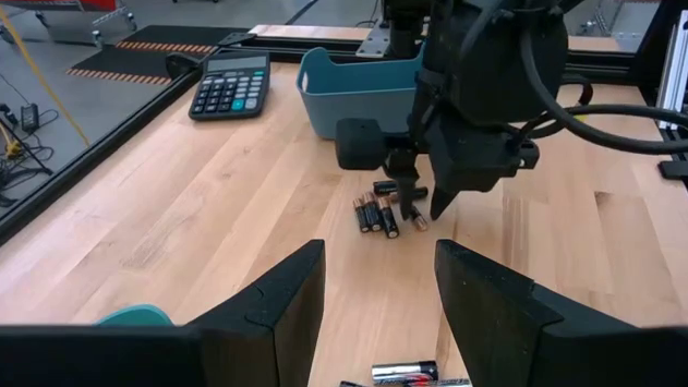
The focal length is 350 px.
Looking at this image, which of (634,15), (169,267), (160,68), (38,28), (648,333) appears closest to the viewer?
(648,333)

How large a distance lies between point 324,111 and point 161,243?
247mm

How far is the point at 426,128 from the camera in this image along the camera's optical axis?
11.62 inches

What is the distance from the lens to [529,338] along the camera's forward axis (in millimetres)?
60

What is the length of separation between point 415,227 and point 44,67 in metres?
4.037

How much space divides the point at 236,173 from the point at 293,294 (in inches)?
16.30

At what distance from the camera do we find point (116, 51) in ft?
10.569

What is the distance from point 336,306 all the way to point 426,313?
0.079m

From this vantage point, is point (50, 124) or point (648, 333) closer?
point (648, 333)

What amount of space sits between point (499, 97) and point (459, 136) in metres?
0.063

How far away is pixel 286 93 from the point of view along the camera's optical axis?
1.975ft

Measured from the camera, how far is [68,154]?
2.110 m

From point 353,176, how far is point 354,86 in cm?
19.6

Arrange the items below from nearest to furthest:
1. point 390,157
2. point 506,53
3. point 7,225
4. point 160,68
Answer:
point 506,53 < point 390,157 < point 7,225 < point 160,68

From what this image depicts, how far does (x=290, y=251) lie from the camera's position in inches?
14.30

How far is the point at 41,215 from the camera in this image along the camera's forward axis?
1.441 ft

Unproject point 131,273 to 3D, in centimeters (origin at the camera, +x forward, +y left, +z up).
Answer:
(36.3, 21.9, -8.2)

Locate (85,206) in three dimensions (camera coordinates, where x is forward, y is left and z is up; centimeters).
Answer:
(44.3, 32.5, -1.6)

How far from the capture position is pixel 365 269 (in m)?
0.340

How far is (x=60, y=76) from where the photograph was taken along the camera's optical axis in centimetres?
294.3

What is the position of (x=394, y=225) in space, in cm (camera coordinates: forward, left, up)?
(36.3, -5.2, -3.3)
